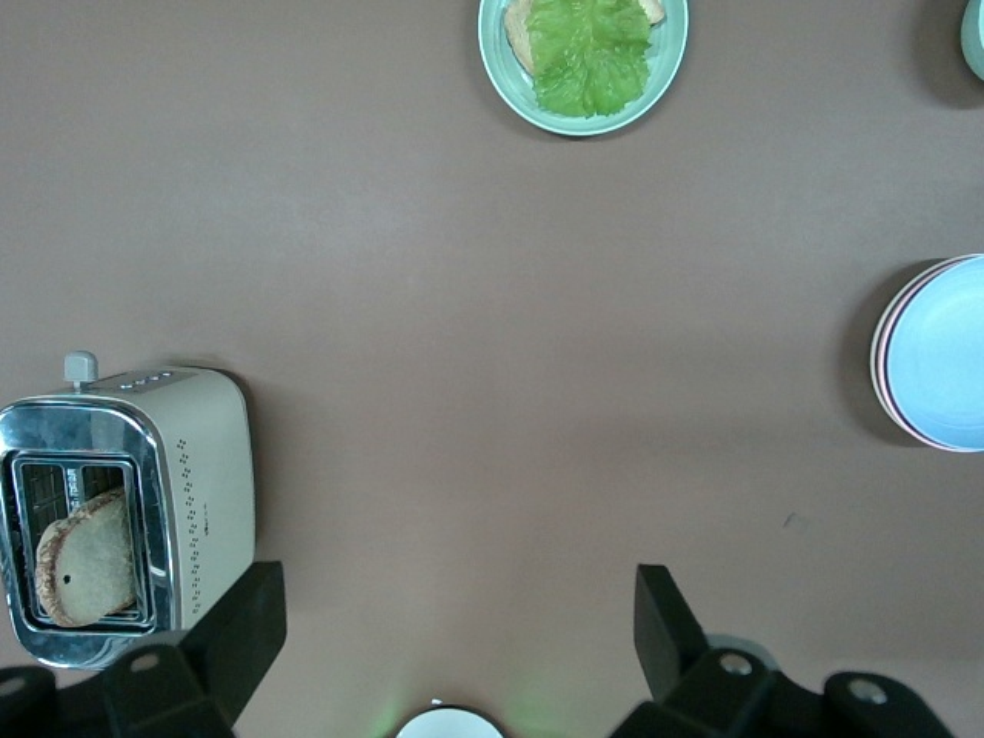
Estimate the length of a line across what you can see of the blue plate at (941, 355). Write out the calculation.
Actual size: about 16.6 cm
Edges: (934, 279), (934, 442)
Size in pixels = 442 - 279 = 163 px
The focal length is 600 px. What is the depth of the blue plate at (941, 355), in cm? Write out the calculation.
Distance from the camera = focal length * actual size / size in pixels = 600 * 16.6 / 163 = 61.1 cm
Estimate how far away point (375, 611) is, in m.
0.680
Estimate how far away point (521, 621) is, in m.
0.678
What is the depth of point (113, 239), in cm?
62.4
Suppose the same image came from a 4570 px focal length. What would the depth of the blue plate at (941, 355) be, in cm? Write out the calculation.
Distance from the camera = focal length * actual size / size in pixels = 4570 * 16.6 / 163 = 465.4 cm
